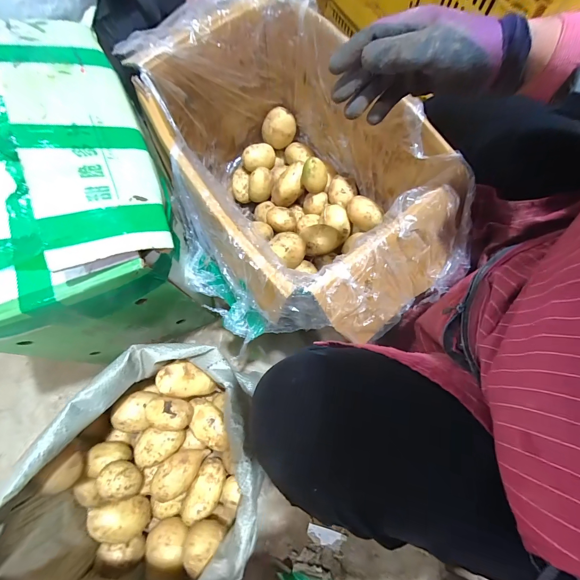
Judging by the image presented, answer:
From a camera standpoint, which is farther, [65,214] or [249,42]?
[249,42]

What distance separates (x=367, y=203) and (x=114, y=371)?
522 millimetres

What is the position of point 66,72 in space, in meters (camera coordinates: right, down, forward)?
(-0.321, -0.312, 0.428)

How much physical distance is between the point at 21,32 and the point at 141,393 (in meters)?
0.565

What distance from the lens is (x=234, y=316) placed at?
527 mm

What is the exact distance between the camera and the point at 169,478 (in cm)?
40.0

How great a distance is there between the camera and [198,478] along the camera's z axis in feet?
1.393

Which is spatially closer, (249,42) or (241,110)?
(249,42)

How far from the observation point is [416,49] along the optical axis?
257mm

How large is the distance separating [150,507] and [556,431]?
0.493 metres

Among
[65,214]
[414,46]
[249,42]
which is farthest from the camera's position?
[249,42]

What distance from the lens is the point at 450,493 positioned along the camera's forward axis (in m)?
0.234

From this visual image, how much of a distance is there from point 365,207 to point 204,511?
56.8 cm

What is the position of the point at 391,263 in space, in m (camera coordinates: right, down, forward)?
(0.134, -0.035, 0.395)

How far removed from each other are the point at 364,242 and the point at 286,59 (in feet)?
1.524

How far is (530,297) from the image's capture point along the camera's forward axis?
22.9 centimetres

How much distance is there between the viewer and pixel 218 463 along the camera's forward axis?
442 mm

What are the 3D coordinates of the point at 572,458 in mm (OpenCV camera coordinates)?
(140, 83, 147)

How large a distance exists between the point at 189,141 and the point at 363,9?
19.07 inches

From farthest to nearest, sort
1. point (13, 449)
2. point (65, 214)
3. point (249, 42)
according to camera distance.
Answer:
point (13, 449) → point (249, 42) → point (65, 214)

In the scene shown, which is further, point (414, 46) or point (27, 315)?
point (27, 315)

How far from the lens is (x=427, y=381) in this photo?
0.265m

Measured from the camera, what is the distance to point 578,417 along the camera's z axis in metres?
0.153
